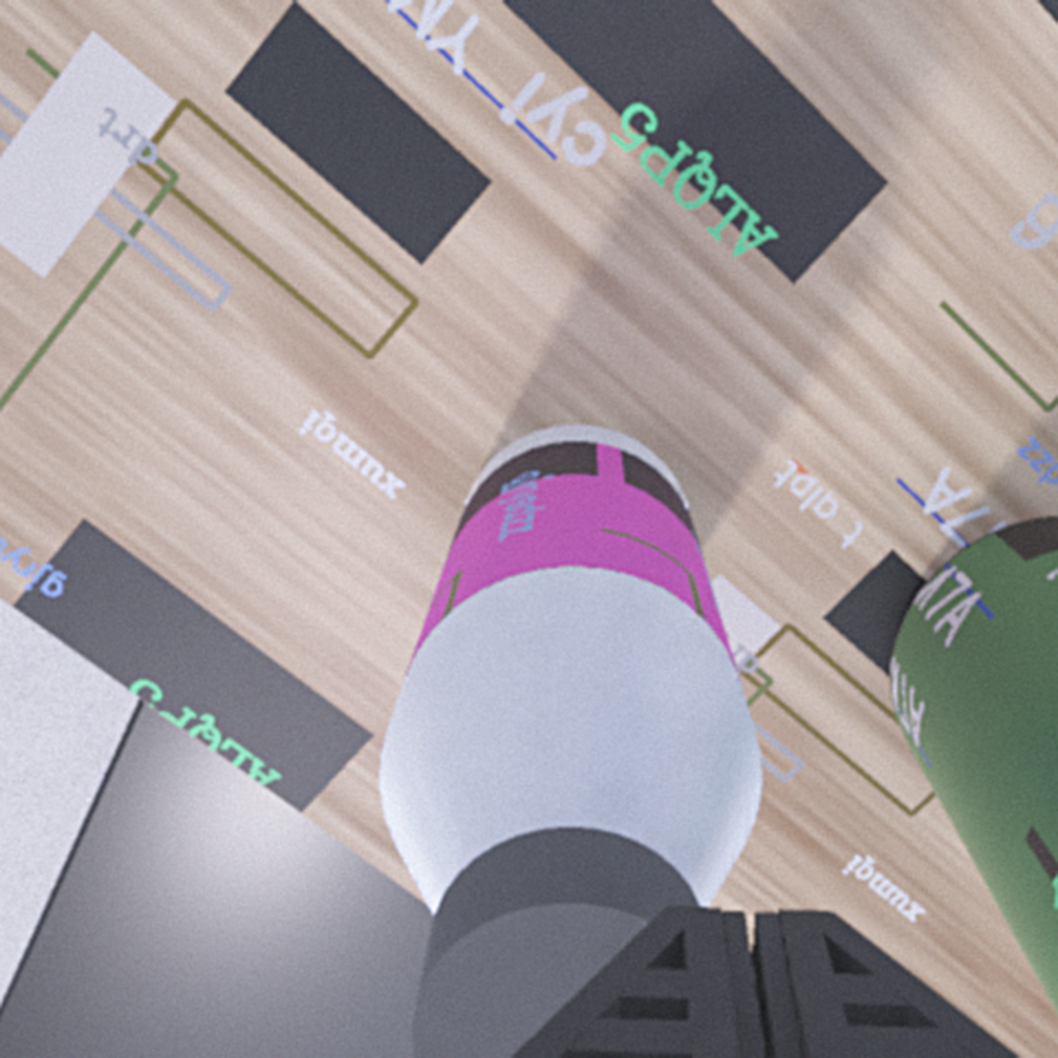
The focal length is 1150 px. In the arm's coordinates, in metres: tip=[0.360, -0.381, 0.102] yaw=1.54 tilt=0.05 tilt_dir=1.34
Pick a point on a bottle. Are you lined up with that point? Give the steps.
Bottle: at (563, 737)
Going straight down, the gripper lands at: (688, 656)
Offset right in the picture: about -0.016 m
Offset up in the picture: about -0.002 m
Picture right, in the arm's axes = (cos(yaw), sin(yaw)) = (cos(1.54), sin(1.54)) = (0.031, 1.000)
Picture up, in the arm's axes = (-sin(yaw), cos(yaw)) = (-1.000, 0.031)
Move = offset right * picture right + offset up * picture up = -0.016 * (0.031, 1.000) + (-0.002) * (-1.000, 0.031) = (0.002, -0.016) m
Goal = tip + move = (0.360, -0.381) + (0.002, -0.016) = (0.362, -0.397) m
Distance to move = sqrt(0.002^2 + (-0.016)^2) = 0.016 m
Lined up (within 0.02 m)? 0.016 < 0.02, so yes
